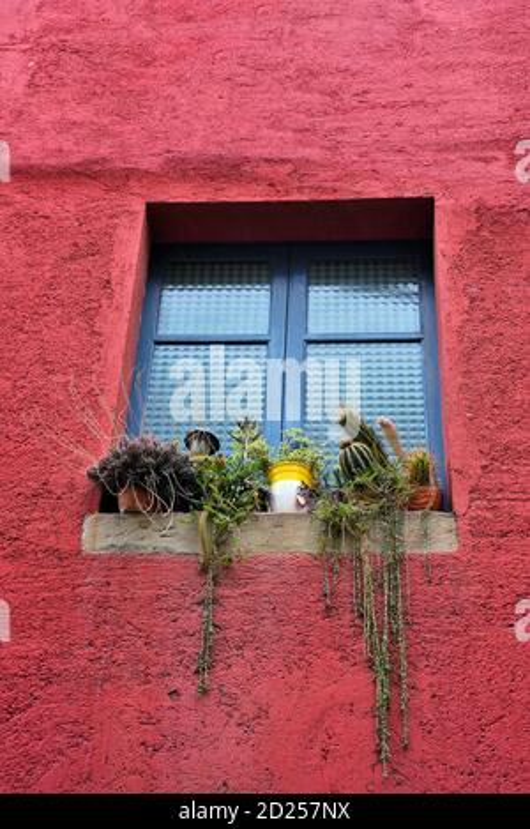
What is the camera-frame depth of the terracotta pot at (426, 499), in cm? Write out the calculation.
Opposite edges: (408, 499), (441, 499)
Actual size across the line of sight ~ 12.8 cm
Size in pixels = 441 - 408 = 33 px
Focal length ~ 1090 px
Depth = focal length * actual size / size in pixels = 1090 * 12.8 / 33 = 422.8 cm
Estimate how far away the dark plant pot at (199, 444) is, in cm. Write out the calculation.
Opposite edges: (184, 444), (220, 444)
Actual size across the line of sight ~ 15.2 cm
Size in pixels = 220 - 184 = 36 px
Depth = focal length * actual size / size in pixels = 1090 * 15.2 / 36 = 460.2 cm
